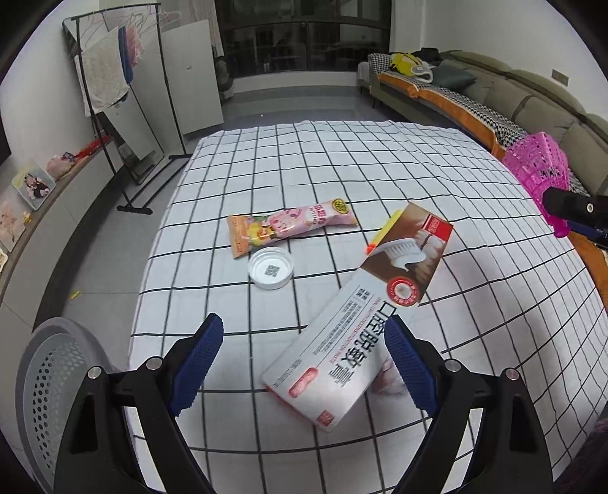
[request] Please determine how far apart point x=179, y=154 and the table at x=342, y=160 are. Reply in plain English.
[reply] 154.4 cm or so.
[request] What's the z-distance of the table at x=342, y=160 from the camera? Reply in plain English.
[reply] The camera is 34.0 cm from the table at x=342, y=160.
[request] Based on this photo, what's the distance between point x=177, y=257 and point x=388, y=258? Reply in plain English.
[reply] About 20.5 cm apart.
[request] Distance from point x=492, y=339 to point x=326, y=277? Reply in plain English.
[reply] Just about 17.1 cm.
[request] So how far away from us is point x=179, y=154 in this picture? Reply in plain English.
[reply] Estimated at 139.8 cm.
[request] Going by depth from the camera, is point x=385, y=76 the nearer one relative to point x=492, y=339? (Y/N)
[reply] N
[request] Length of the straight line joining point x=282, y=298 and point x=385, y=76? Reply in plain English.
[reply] About 207.9 cm, straight-line.
